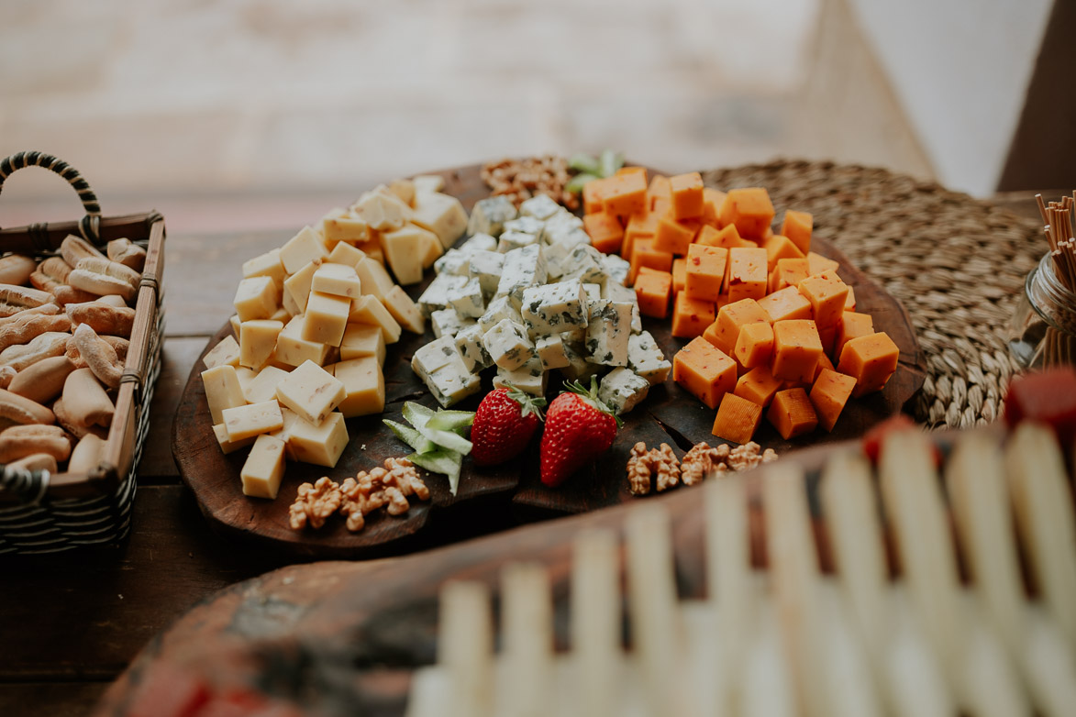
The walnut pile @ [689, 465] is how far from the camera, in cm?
38.2 cm
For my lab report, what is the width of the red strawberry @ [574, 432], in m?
0.027 m
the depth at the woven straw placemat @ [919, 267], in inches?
19.7 in
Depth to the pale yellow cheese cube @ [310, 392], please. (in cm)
38.9 cm
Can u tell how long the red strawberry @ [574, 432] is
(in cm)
4.5 cm
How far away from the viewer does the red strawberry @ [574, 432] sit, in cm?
36.7 cm
